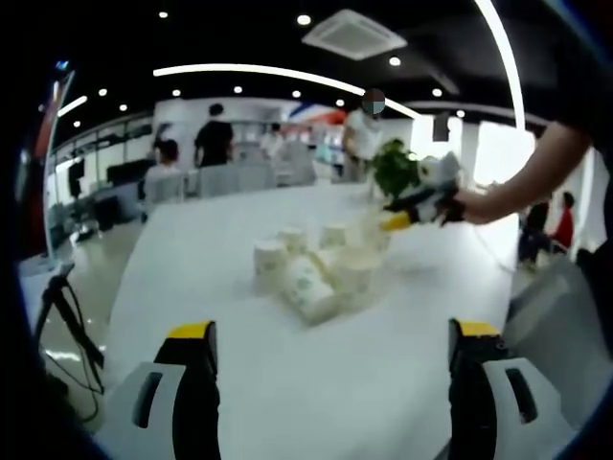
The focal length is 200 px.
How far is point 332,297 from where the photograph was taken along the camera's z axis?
0.277m

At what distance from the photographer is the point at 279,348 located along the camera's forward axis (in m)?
0.225

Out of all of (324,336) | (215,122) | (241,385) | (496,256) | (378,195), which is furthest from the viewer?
(215,122)

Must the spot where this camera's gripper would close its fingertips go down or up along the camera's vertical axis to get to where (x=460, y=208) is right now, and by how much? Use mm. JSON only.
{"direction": "up", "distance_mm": 101}

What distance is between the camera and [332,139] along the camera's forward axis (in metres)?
5.175

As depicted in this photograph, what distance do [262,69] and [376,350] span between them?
394.9cm

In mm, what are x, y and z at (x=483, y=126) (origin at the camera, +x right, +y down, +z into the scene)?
(3939, -2752, 3448)

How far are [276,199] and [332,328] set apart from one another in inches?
30.05

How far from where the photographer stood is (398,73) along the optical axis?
117.88 inches

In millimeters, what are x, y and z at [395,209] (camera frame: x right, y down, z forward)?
(140, -53, 401)

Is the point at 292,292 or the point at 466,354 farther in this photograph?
the point at 292,292

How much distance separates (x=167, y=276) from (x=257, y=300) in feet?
0.720

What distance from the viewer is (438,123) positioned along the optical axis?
75.84 inches

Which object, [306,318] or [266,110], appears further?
[266,110]

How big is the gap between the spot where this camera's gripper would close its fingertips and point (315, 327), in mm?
162

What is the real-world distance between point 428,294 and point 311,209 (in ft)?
1.831

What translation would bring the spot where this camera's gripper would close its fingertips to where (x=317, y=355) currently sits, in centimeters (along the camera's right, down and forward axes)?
(-0.9, 9.7, 9.7)

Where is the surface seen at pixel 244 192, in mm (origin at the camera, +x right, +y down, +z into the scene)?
(-464, -245, 1077)

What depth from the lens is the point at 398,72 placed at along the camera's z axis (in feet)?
9.675

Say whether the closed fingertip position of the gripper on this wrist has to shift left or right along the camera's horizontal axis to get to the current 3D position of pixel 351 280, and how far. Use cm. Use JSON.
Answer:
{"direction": "right", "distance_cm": 3.7}

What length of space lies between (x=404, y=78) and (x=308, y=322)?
15.723 ft

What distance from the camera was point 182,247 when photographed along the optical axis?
0.436 metres

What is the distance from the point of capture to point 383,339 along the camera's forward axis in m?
0.247

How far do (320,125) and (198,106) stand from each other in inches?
128.23

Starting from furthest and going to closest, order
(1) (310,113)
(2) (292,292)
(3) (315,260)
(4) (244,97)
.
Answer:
(1) (310,113), (4) (244,97), (3) (315,260), (2) (292,292)

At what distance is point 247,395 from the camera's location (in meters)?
0.156

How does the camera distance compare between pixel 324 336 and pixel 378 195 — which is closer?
pixel 324 336
